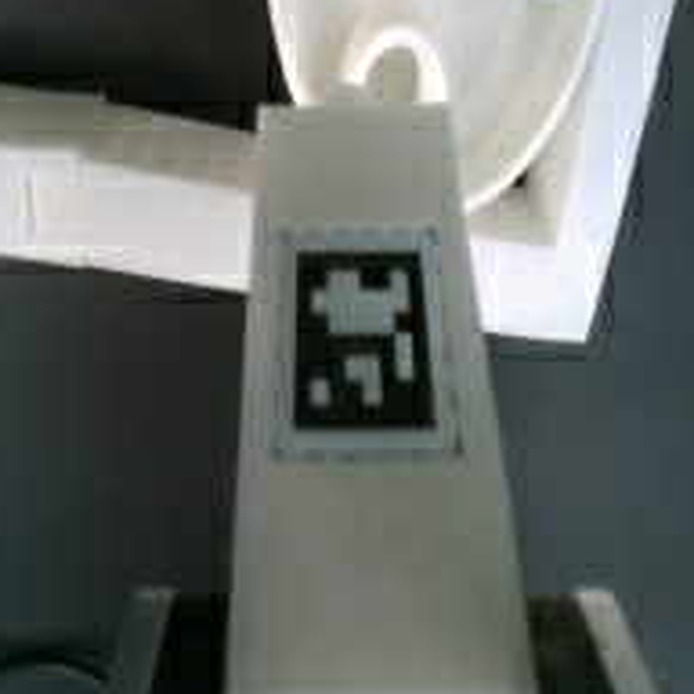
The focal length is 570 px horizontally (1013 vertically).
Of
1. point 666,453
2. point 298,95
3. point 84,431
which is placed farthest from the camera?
point 666,453

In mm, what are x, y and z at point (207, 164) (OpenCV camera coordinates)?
(-43, -32, 177)

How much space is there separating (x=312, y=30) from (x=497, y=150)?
64 mm

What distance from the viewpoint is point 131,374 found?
22.0 centimetres

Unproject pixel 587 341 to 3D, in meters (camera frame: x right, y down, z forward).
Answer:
(0.098, -0.001, 0.238)

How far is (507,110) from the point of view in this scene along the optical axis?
18.7cm

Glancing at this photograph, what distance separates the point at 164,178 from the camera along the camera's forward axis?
16.8cm

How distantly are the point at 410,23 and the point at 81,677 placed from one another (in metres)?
0.214

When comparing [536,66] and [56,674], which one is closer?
[536,66]

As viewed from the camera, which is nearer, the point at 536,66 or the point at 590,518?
the point at 536,66

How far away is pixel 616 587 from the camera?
28.2 centimetres

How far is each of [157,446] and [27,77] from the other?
91 millimetres

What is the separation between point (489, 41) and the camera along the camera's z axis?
0.612 feet

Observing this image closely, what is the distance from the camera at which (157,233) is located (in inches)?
6.76

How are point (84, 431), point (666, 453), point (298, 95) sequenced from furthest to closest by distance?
point (666, 453) > point (84, 431) > point (298, 95)

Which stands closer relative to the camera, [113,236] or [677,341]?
[113,236]

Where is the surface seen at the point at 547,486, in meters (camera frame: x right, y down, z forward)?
(0.089, 0.035, 0.259)

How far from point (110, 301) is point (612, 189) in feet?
0.583

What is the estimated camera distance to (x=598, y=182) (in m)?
0.189

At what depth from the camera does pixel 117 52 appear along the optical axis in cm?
18.5

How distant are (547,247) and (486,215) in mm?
21

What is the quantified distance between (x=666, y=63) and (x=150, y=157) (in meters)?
0.179

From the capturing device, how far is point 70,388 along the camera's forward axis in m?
0.219
